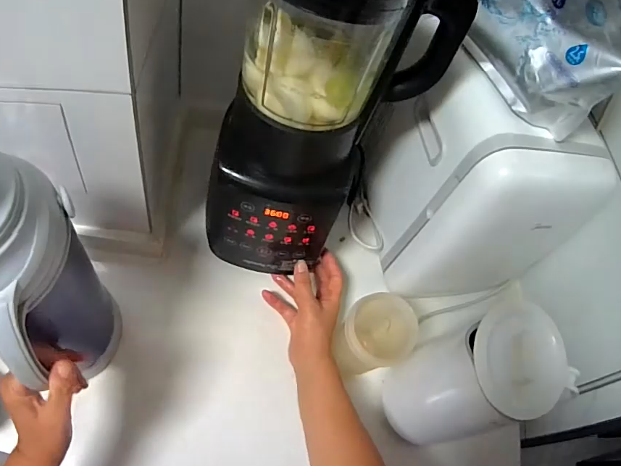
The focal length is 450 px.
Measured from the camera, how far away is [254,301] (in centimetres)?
62.4

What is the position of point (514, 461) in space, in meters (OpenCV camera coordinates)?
(0.336, 0.364, 0.593)

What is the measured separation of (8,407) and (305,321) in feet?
1.17

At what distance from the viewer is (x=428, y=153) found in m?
0.52

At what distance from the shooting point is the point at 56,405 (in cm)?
30.4

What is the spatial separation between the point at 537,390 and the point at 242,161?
42.3cm

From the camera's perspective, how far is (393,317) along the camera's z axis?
0.56 meters

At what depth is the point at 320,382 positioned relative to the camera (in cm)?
49.6

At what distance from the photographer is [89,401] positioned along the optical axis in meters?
0.51

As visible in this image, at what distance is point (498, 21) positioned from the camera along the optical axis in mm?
439

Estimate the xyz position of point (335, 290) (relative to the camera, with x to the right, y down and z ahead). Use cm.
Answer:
(3.4, 7.8, 60.1)

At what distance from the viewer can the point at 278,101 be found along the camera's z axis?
41.7 cm

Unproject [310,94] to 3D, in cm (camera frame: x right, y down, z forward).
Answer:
(0.2, -13.5, 42.0)

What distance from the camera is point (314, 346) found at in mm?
531

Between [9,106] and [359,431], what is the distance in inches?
25.04

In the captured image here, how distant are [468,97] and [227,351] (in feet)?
1.44
